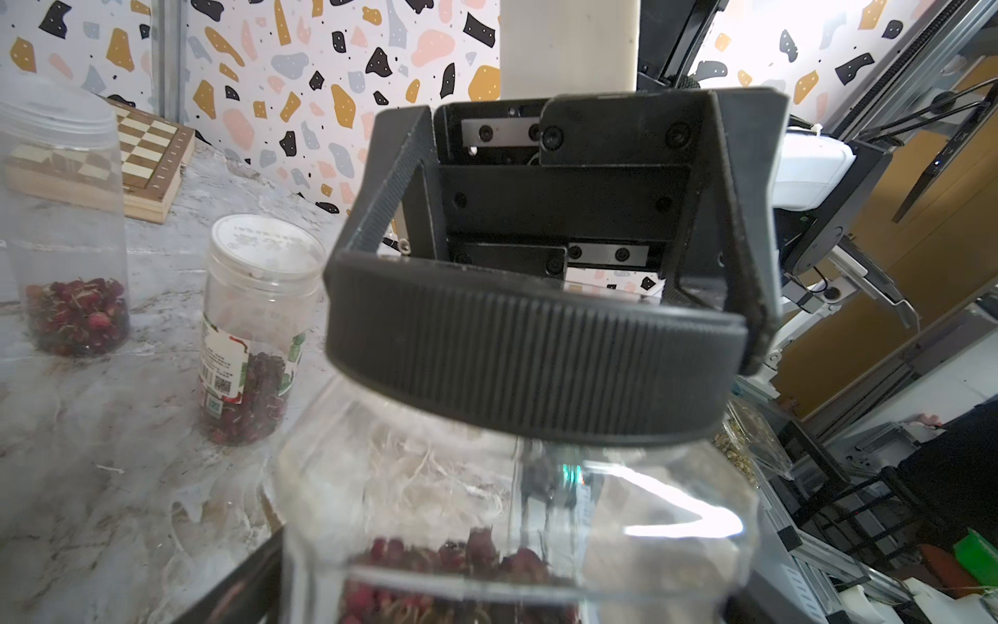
If the camera rolled a full turn around its lens axis, which side of the image would the lid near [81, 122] be on, left or right?
Left
If you stuck a marker halfway between the labelled jar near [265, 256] and the lid, which side of the marker would the lid be on, left or right?
Left
Assuming grippers parked at each side edge of the image and the closer one picks things up, will the left gripper pick up the labelled jar?
Yes
